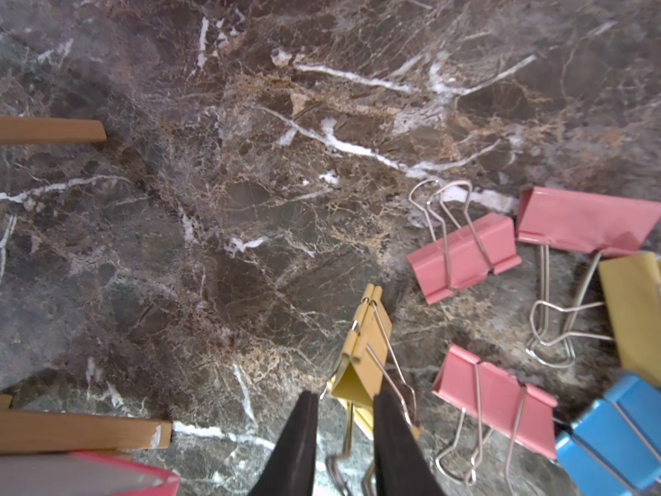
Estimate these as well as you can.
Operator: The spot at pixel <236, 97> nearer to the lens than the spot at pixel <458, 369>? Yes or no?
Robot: no
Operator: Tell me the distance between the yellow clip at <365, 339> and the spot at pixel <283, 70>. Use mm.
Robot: 177 millimeters
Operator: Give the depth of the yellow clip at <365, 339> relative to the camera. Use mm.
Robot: 124 millimeters
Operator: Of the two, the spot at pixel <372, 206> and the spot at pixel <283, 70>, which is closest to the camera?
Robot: the spot at pixel <372, 206>
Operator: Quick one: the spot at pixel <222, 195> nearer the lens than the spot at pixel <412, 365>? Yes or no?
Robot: no
